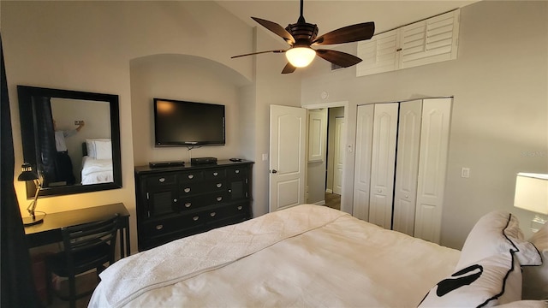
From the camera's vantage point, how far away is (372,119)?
127 inches

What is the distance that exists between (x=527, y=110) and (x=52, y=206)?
473 centimetres

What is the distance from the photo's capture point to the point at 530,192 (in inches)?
71.3

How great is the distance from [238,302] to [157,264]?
1.92 feet

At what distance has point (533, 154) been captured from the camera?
213 centimetres

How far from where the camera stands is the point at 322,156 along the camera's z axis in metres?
4.97

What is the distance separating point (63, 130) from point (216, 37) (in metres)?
2.18

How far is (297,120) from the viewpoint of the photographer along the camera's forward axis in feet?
13.4

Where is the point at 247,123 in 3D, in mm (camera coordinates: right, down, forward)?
(-453, -528, 3898)

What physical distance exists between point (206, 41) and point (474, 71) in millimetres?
3284

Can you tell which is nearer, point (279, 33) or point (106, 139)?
point (279, 33)

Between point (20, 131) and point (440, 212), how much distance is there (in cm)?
445

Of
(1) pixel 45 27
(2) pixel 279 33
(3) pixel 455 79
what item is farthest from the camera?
(3) pixel 455 79

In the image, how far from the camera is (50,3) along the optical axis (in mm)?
2111

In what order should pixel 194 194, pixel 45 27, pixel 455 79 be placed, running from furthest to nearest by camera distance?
pixel 194 194 → pixel 455 79 → pixel 45 27

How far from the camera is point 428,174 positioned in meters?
2.75

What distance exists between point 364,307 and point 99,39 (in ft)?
10.7

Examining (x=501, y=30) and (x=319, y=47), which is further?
(x=319, y=47)

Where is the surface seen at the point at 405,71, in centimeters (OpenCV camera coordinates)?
(172, -108, 294)

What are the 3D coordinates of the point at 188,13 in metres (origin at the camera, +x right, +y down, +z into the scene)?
(-1.14, -1.88, 3.00)

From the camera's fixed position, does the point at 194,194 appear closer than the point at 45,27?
No

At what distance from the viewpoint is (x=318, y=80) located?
3994mm

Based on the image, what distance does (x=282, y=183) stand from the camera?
3.96 meters
